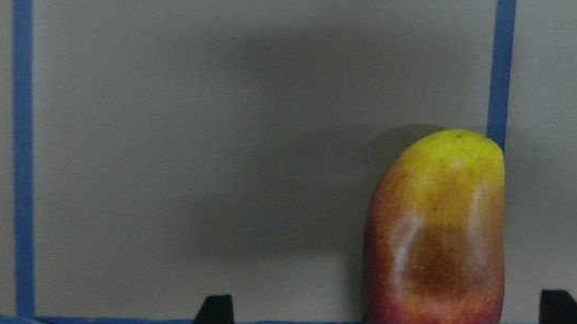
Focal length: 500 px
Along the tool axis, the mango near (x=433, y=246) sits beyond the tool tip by 0.059 m.
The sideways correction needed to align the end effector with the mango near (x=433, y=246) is 0.026 m right.
